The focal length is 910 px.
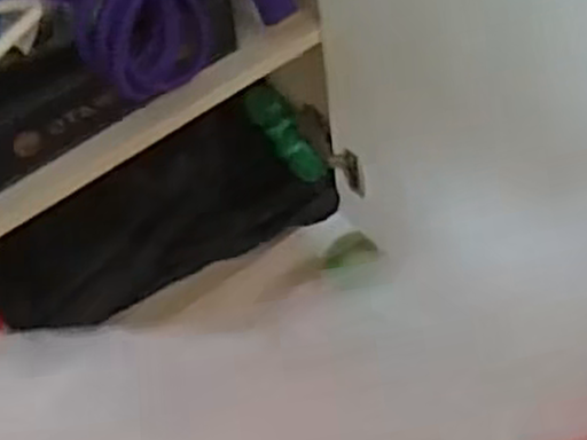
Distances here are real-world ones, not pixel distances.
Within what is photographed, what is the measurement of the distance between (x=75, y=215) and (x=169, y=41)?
270mm

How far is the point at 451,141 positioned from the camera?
0.720 metres

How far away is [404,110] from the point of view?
746mm

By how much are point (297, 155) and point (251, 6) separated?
0.763 ft

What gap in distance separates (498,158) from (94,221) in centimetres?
43.1

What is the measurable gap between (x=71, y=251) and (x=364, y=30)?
1.264 feet

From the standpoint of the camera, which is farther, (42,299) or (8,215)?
(42,299)

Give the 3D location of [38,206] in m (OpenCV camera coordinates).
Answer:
(-0.211, -0.011, 0.763)

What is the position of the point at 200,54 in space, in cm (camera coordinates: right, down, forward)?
(-7.7, -13.7, 74.8)

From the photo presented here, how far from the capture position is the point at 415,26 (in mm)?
678

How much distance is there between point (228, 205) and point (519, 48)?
43.3cm

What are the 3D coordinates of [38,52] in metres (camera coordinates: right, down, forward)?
(-0.192, -0.126, 0.685)

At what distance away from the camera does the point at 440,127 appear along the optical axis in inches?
28.39

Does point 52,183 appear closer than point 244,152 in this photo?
Yes

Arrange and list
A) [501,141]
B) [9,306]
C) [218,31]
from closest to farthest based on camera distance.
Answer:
[501,141] < [218,31] < [9,306]

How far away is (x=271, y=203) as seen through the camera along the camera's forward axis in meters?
0.962

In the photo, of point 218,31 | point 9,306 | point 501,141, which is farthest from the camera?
point 9,306

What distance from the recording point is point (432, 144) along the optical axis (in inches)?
29.13

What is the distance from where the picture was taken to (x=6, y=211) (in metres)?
0.759

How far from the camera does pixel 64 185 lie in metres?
0.764

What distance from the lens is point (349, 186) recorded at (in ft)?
3.091

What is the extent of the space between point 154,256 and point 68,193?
195mm
